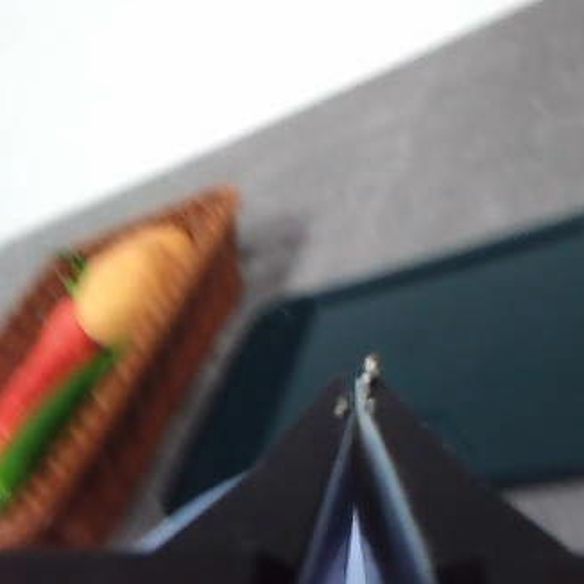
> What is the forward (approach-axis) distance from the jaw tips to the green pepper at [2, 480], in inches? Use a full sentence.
Along where the gripper points, the separation between its tips and the green pepper at [2, 480] is 10.3 in.
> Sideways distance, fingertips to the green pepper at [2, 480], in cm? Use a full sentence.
Laterally, the green pepper at [2, 480] lies away from the gripper tips by 19.3 cm to the left.
